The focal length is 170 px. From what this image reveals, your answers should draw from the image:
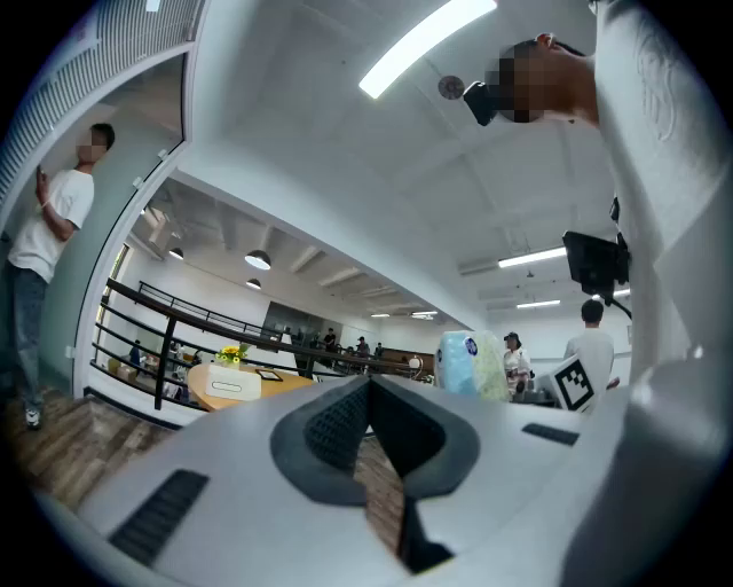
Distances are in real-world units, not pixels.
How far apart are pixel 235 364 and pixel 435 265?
3396mm

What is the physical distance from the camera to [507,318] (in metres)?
4.68

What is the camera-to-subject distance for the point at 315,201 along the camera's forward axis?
1819mm

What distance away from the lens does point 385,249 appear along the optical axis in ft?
7.88

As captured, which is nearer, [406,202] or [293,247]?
[406,202]

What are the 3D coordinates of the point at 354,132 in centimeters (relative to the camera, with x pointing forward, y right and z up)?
(185.1, -15.3, 214.9)

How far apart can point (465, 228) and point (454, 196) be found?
2.571 ft

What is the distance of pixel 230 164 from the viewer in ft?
4.05

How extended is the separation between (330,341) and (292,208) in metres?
5.39

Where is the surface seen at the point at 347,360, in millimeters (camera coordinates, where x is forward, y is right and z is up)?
(1836, -203, -781)

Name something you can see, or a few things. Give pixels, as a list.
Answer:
- packet (472, 366)

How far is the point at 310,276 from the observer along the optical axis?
6296 mm

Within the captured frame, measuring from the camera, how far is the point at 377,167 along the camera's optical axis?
2334 millimetres

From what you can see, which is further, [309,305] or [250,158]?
[309,305]

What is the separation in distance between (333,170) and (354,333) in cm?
603.6

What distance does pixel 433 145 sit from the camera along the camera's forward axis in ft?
5.98

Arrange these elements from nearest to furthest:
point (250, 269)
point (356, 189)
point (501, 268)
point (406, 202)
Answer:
point (356, 189)
point (406, 202)
point (501, 268)
point (250, 269)

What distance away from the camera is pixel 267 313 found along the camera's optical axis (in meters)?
5.65
